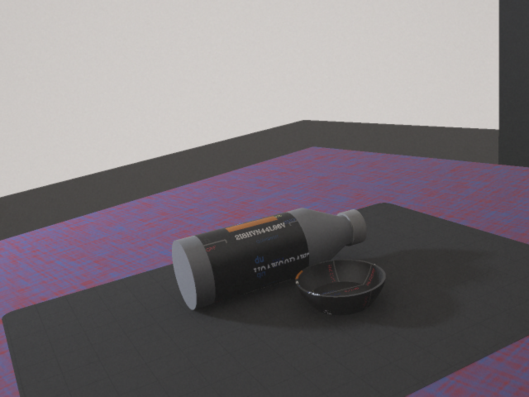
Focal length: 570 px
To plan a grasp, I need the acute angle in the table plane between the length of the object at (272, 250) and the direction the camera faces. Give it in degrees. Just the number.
66
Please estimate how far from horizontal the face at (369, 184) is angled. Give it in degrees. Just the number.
0
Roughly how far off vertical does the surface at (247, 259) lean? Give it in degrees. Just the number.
19
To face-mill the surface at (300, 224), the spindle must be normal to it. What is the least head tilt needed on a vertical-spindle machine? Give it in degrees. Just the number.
37
